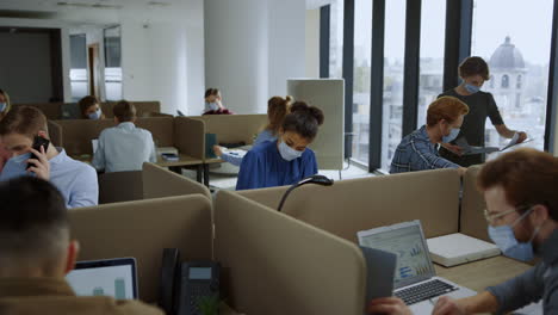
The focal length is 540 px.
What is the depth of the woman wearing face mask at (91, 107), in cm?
557.8
